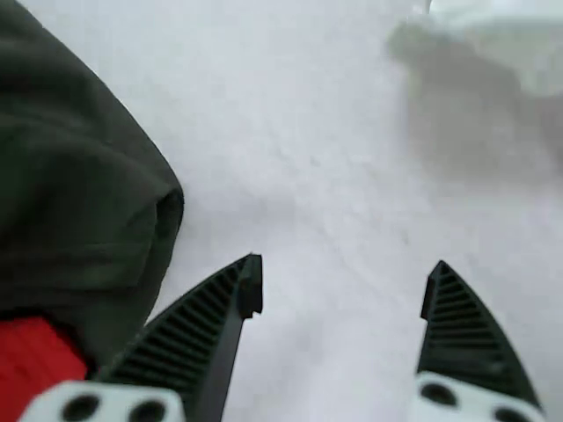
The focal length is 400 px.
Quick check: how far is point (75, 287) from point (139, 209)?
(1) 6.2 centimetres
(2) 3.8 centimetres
(2)
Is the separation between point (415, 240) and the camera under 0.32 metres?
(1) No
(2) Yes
(2)
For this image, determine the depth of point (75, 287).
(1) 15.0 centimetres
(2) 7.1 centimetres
(1)
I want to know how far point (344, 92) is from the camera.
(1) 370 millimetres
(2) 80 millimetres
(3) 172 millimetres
(3)
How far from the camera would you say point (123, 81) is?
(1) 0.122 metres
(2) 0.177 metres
(2)
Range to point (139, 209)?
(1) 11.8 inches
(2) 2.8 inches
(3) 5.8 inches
(3)
